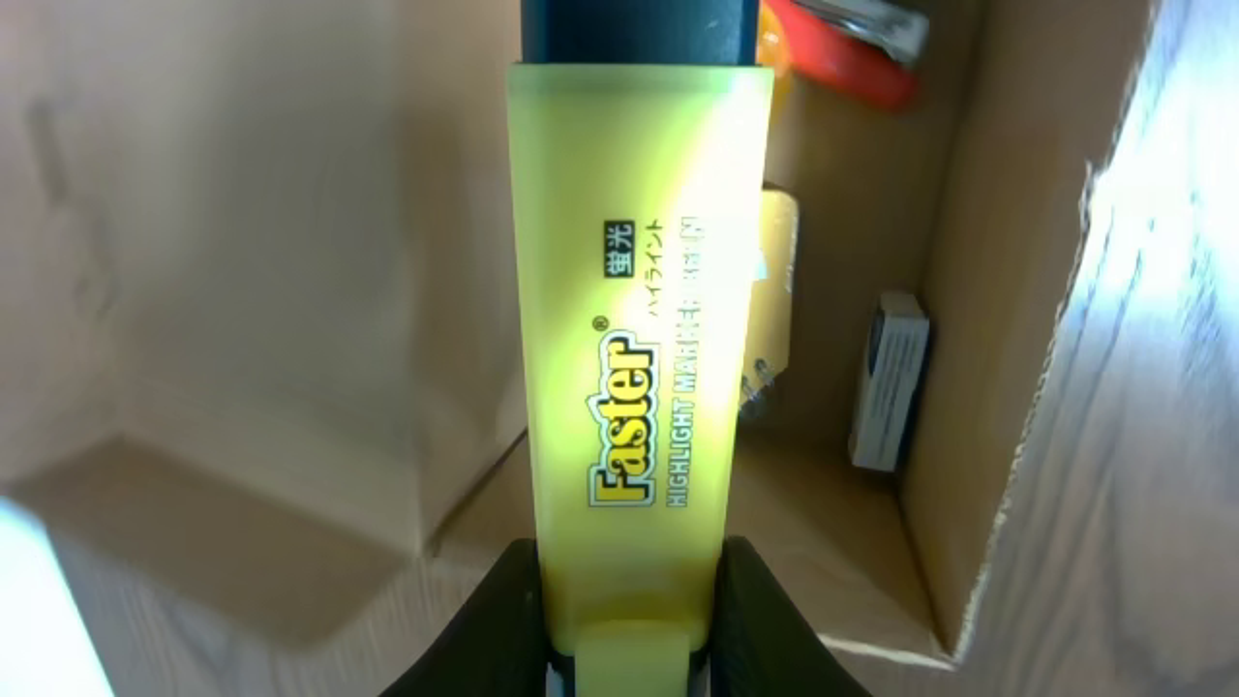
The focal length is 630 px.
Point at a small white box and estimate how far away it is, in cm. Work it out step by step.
Pixel: (901, 322)
Opposite edges: (870, 467), (908, 295)
Apparent size = sqrt((908 - 870)^2 + (467 - 295)^2) = 176 px
Physical size ≈ 5.6 cm
Distance = focal length * physical size / apparent size = 630 * 5.6 / 176 = 20.0 cm
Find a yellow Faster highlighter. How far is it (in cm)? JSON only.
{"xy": [612, 601], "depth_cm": 8.1}
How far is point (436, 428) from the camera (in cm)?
16.9
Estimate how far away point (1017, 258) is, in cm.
13.1
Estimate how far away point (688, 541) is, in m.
0.077
